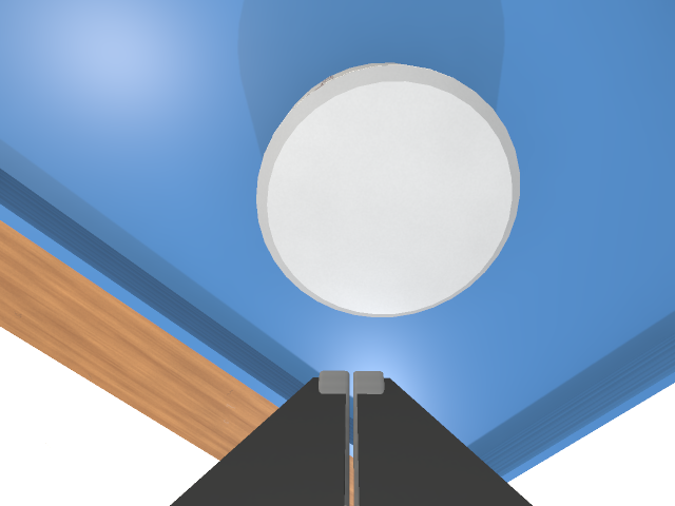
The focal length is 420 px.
The depth at the can @ (387,190) is 0.13 m.
Looking through the camera, point (508,461) is about 0.22 m away.
From the can @ (387,190) to point (238,152) it is 0.06 m.
The tray @ (194,123) is at a depth of 0.16 m.
The vector from the tray @ (194,123) to point (661,502) has a length of 0.34 m.
The camera's distance to point (238,152) is greater than its distance to point (412,108) by 0.04 m.
Point (412,108) lies at a distance from point (139,24) of about 0.10 m.
Between point (438,120) and point (654,89), the one closer to the camera is point (438,120).
